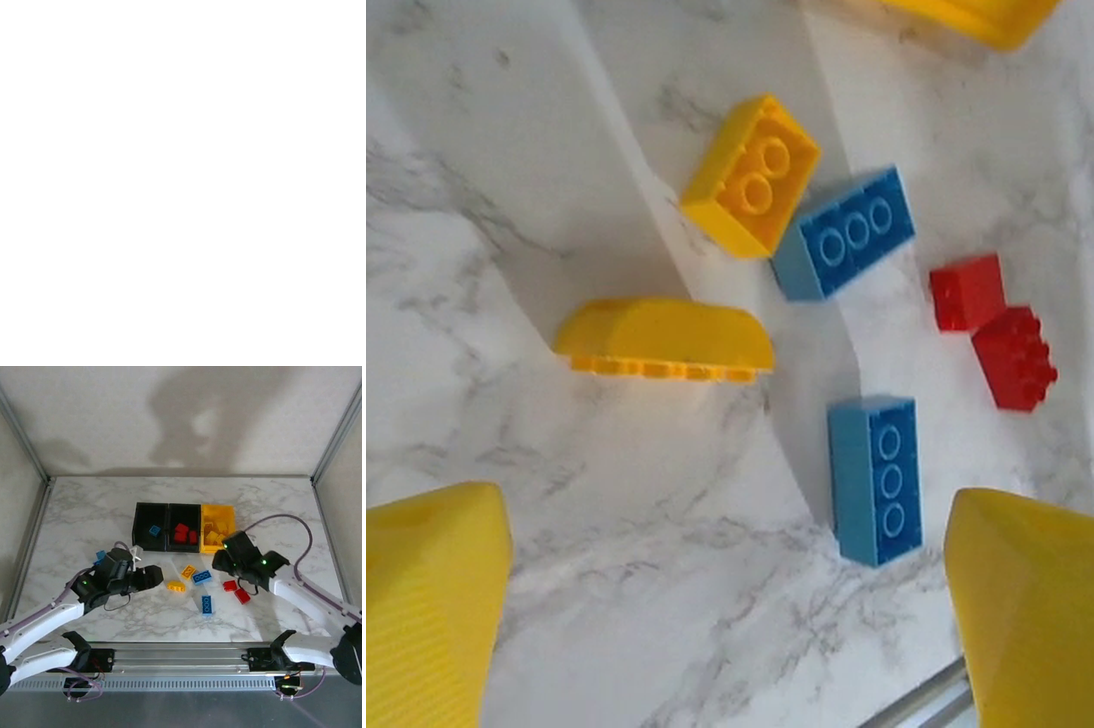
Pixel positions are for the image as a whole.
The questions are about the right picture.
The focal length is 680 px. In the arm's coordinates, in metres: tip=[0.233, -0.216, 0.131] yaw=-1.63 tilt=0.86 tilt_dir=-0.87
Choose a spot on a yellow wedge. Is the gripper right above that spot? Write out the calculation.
Yellow wedge: pixel (664, 339)
Going straight down, the gripper lands at: (449, 425)
Offset right in the image ≈ 0.050 m
Offset up in the image ≈ 0.024 m
Image right, in the arm's axes = (cos(yaw), sin(yaw)) = (cos(-1.63), sin(-1.63)) = (-0.059, -0.998)
Image up, in the arm's axes = (-sin(yaw), cos(yaw)) = (0.998, -0.059)
Move = offset right × image right + offset up × image up = 0.050 × (-0.059, -0.998) + 0.024 × (0.998, -0.059) = (0.021, -0.051) m
Goal = tip + move = (0.233, -0.216) + (0.021, -0.051) = (0.254, -0.267) m
Distance to move = √(0.021² + (-0.051)²) = 0.055 m
Lined up (within 0.02 m)? 0.055 ≥ 0.02, so no
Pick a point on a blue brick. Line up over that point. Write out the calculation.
Blue brick: pixel (878, 478)
Going straight down, the gripper lands at: (449, 425)
Offset right in the image ≈ 0.160 m
Offset up in the image ≈ -0.031 m
Image right, in the arm's axes = (cos(yaw), sin(yaw)) = (cos(-1.63), sin(-1.63)) = (-0.059, -0.998)
Image up, in the arm's axes = (-sin(yaw), cos(yaw)) = (0.998, -0.059)
Move = offset right × image right + offset up × image up = 0.160 × (-0.059, -0.998) + (-0.031) × (0.998, -0.059) = (-0.040, -0.158) m
Goal = tip + move = (0.233, -0.216) + (-0.040, -0.158) = (0.193, -0.374) m
Distance to move = √((-0.040)² + (-0.158)²) = 0.163 m
Lined up to begin with (within 0.02 m)? 0.163 ≥ 0.02, so no
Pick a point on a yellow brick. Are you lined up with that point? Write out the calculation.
Yellow brick: pixel (754, 177)
Going straight down, the gripper lands at: (449, 425)
Offset right in the image ≈ 0.091 m
Offset up in the image ≈ 0.080 m
Image right, in the arm's axes = (cos(yaw), sin(yaw)) = (cos(-1.63), sin(-1.63)) = (-0.059, -0.998)
Image up, in the arm's axes = (-sin(yaw), cos(yaw)) = (0.998, -0.059)
Move = offset right × image right + offset up × image up = 0.091 × (-0.059, -0.998) + 0.080 × (0.998, -0.059) = (0.074, -0.096) m
Goal = tip + move = (0.233, -0.216) + (0.074, -0.096) = (0.307, -0.312) m
Distance to move = √(0.074² + (-0.096)²) = 0.121 m
Lined up (within 0.02 m)? 0.121 ≥ 0.02, so no
